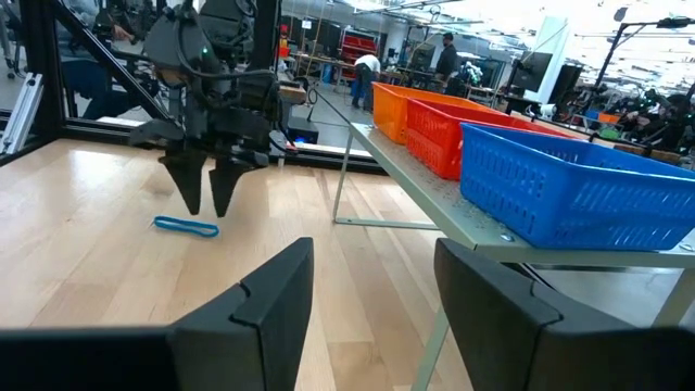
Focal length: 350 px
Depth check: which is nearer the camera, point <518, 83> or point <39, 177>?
point <39, 177>
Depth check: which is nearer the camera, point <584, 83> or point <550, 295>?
point <550, 295>
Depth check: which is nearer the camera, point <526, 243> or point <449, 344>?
point <526, 243>
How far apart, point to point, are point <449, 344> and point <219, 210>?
12.7 in
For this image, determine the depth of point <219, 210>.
18.5 in
